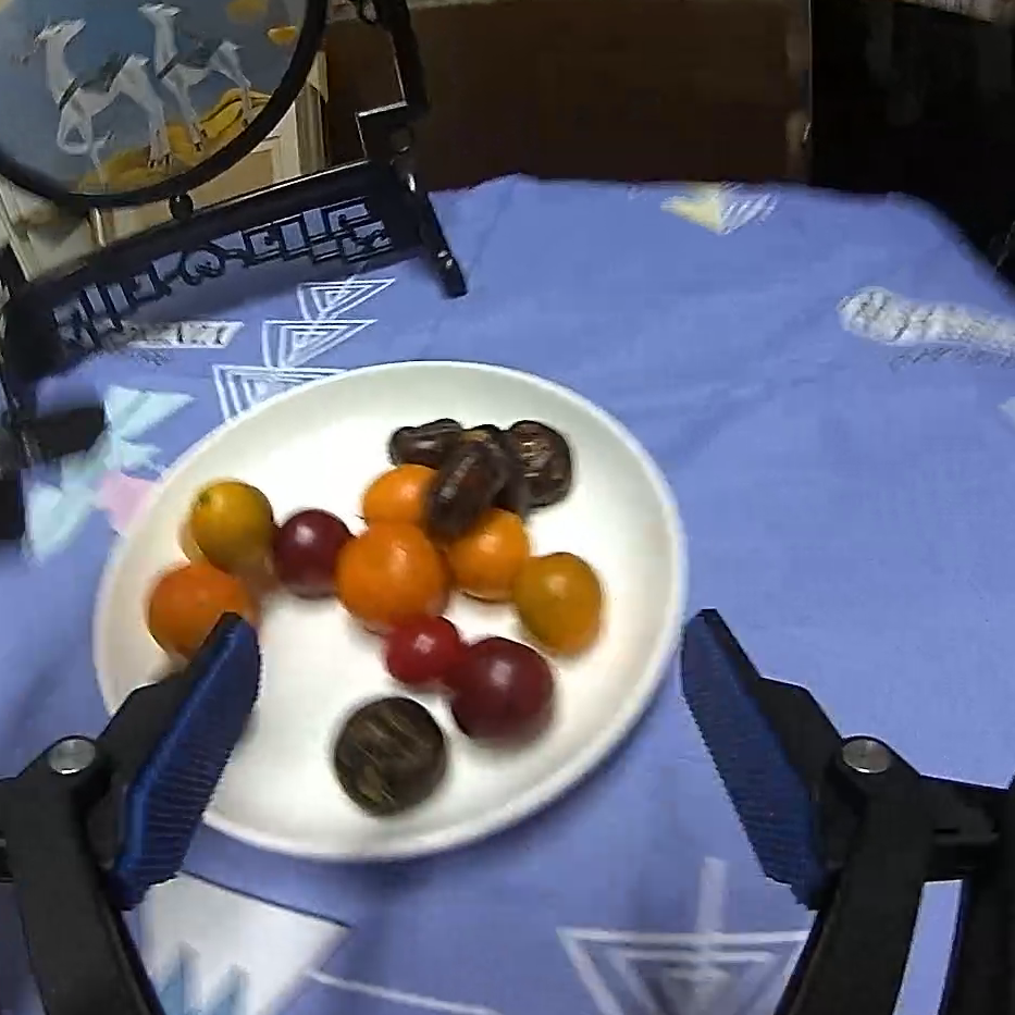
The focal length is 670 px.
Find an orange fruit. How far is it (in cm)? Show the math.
Pixel: (393, 576)
Endpoints: (337, 589), (442, 558)
Size in the image = sqrt((442 - 337)^2 + (589 - 558)^2) = 109 px
Real size: about 4.4 cm
Depth = focal length * real size / size in the image = 670 * 4.4 / 109 = 27.0 cm
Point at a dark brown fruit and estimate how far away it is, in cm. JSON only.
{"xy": [387, 757], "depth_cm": 20.3}
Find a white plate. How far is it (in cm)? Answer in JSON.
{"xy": [308, 447], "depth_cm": 35.5}
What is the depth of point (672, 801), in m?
0.21
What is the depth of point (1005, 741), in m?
0.18
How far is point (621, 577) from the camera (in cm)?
26.9
